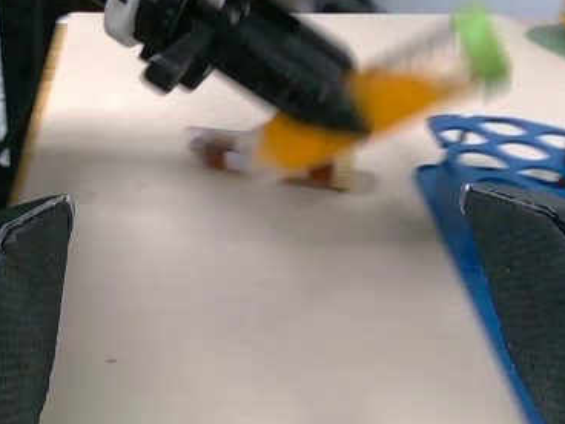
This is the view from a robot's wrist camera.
Input: I want to know how far the spot at <149, 51> is from the camera.
A. 11.0 inches
B. 6.1 inches
Output: A. 11.0 inches
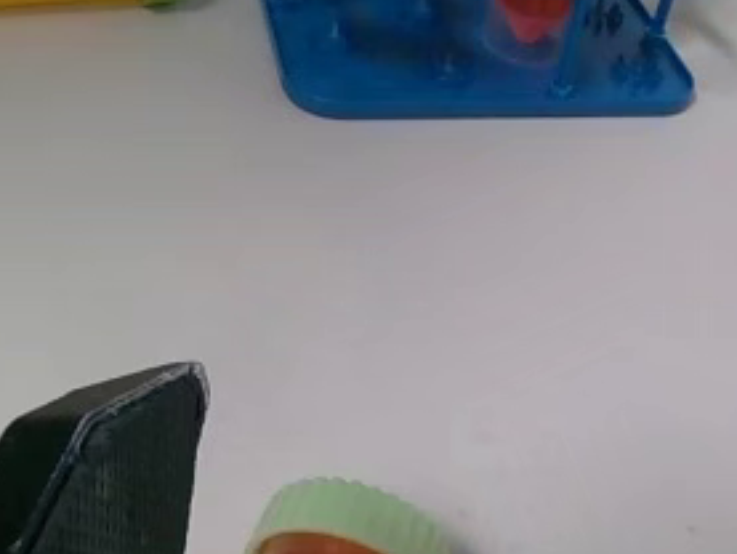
Input: I want to know how far the spot at <256, 107> is from the camera.
A. 47.6 inches
B. 12.0 inches
C. 19.0 inches
D. 30.1 inches
Output: B. 12.0 inches
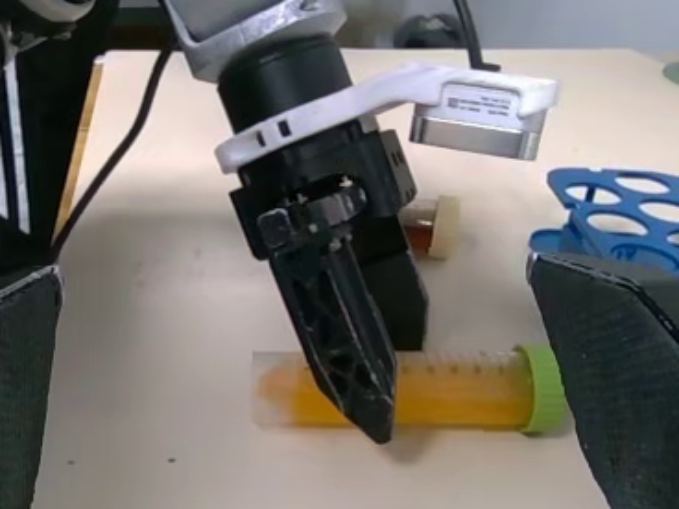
Input: I want to know how far the spot at <521, 355> is from the camera.
A. 11.0 inches
B. 5.2 inches
Output: A. 11.0 inches
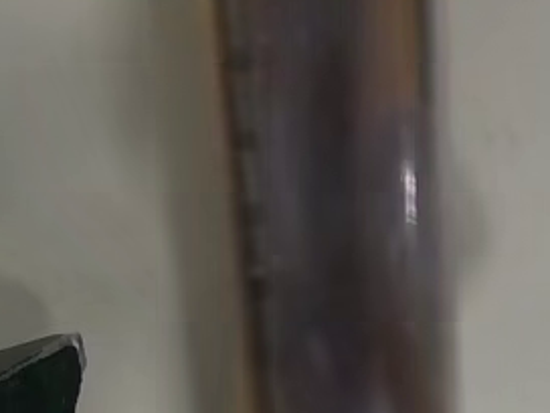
Input: I want to know how far the spot at <421, 278> is from the camera.
A. 8.9 inches
B. 1.9 inches
C. 4.2 inches
D. 19.1 inches
Output: C. 4.2 inches
